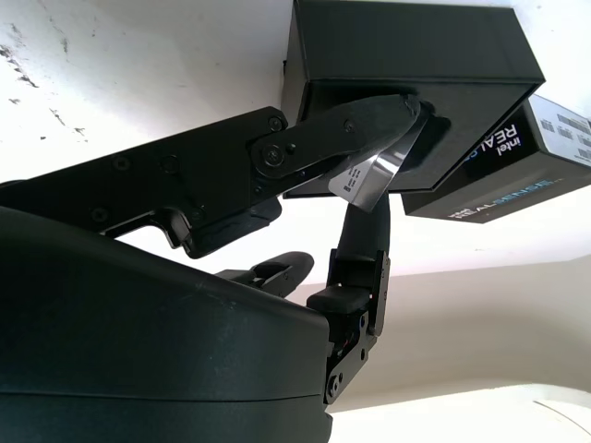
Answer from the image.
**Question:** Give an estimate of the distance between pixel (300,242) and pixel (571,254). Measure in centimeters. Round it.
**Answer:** ~72 centimeters

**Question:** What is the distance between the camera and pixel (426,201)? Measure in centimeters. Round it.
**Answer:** ~23 centimeters

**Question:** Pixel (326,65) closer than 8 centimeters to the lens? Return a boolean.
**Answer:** false

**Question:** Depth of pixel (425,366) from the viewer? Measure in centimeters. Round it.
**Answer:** ~98 centimeters

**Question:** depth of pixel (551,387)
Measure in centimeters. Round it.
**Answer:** ~83 centimeters

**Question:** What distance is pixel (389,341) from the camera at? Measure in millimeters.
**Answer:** ~990 millimeters

